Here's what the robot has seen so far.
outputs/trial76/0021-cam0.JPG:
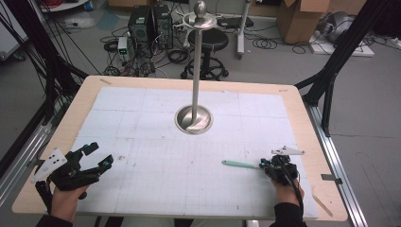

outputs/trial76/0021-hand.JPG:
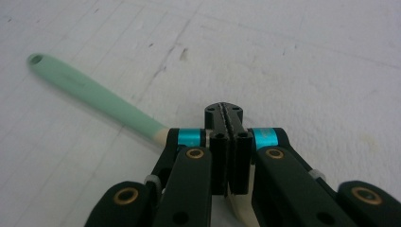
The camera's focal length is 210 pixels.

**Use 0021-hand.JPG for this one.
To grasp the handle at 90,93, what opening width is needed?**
Approx. 1.4 cm

